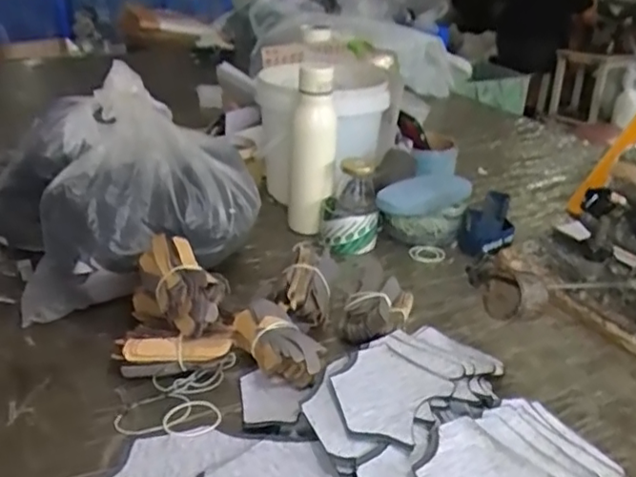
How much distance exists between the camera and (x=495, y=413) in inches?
20.98

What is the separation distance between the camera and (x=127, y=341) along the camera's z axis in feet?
1.90

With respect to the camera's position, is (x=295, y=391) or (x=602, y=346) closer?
(x=295, y=391)

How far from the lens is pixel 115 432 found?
1.732 ft

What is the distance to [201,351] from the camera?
22.66 inches

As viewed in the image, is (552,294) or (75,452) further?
(552,294)

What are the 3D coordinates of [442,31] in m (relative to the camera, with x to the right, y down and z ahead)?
(0.494, -0.817, 2.385)

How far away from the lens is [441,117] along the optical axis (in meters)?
1.68

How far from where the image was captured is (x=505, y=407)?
1.799 ft

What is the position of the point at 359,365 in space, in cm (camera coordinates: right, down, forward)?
(3.9, 12.0, 56.9)

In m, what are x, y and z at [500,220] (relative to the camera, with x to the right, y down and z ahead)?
(0.254, -0.025, 0.840)

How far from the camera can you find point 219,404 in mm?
567

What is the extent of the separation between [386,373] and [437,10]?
2023mm

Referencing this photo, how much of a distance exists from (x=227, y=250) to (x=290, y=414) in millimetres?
275

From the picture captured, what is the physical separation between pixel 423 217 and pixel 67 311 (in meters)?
0.47

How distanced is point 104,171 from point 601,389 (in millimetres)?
580

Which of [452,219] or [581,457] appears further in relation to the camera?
[452,219]

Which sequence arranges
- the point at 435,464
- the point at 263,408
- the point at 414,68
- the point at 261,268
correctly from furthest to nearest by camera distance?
the point at 414,68 > the point at 261,268 > the point at 263,408 > the point at 435,464

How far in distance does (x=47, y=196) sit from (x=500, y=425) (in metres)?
0.51

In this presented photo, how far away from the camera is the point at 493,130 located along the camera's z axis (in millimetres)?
1385

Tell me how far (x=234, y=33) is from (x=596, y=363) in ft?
6.37

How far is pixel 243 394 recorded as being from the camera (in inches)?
22.69

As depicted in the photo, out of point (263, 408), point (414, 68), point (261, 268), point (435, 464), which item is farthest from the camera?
point (414, 68)
